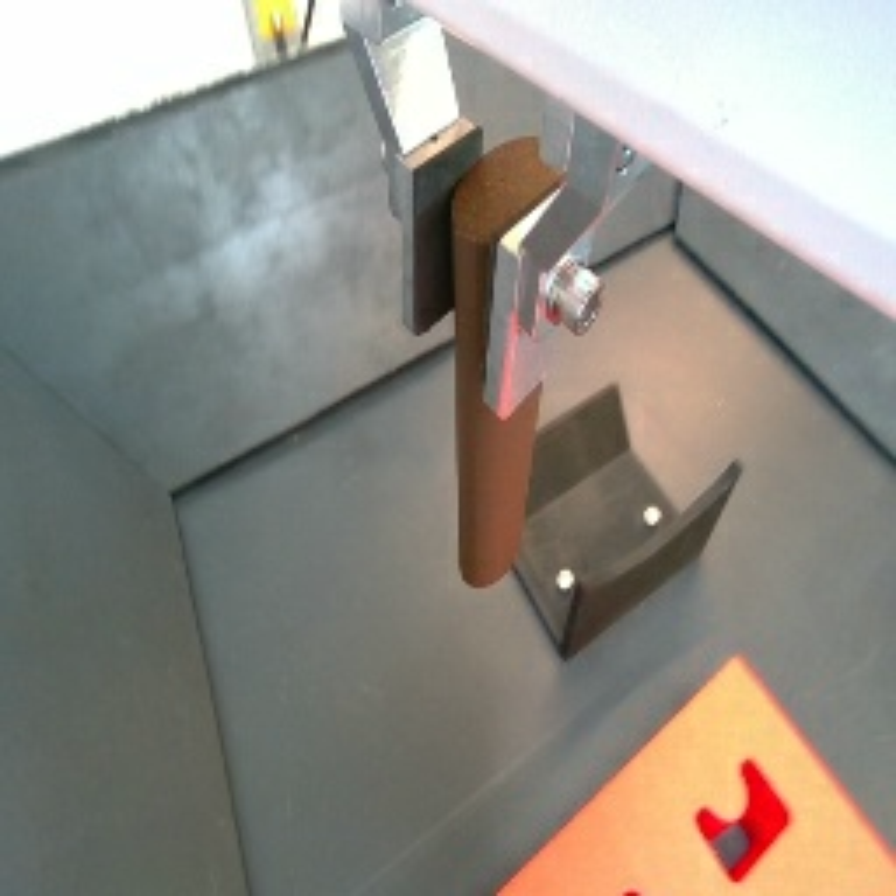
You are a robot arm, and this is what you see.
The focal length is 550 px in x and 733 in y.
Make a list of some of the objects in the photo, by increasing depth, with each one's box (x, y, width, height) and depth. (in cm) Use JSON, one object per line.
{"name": "orange board", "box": [500, 658, 396, 238], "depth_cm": 26.4}
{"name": "black bracket", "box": [514, 385, 228, 273], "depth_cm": 38.6}

